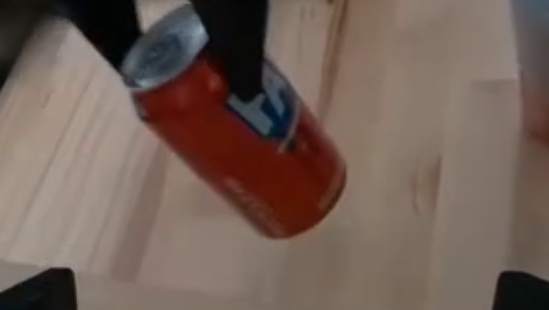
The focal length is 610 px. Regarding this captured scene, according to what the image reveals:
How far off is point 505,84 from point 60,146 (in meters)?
0.37

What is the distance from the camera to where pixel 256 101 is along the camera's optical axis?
24.9cm

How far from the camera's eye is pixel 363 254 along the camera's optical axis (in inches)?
14.34

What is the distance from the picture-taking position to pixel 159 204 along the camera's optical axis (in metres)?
0.45

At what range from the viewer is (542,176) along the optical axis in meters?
0.35

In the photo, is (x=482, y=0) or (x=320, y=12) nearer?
(x=482, y=0)

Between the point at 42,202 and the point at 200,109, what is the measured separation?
0.32 metres

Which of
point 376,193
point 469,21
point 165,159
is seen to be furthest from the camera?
point 165,159

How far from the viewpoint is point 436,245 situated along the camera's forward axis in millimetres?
350

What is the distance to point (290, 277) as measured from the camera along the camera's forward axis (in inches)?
14.71

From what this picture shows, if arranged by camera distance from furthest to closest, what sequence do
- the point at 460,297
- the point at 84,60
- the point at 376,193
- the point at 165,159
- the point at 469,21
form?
the point at 84,60
the point at 165,159
the point at 469,21
the point at 376,193
the point at 460,297

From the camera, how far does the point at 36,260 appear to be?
18.50 inches

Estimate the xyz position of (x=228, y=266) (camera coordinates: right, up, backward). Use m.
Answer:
(-0.031, -0.074, -0.396)

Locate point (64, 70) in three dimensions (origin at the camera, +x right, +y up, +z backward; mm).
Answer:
(-214, 86, -610)

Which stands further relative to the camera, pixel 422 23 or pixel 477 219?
pixel 422 23

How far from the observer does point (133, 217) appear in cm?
45.4

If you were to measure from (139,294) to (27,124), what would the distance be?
41.1cm

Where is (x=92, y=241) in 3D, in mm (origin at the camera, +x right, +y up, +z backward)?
(-141, -67, -457)

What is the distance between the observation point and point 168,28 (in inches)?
10.23

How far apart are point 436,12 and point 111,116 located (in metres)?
0.28

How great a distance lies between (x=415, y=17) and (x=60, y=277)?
40.5cm

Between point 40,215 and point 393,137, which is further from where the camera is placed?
point 40,215

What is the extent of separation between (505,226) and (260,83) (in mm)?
179
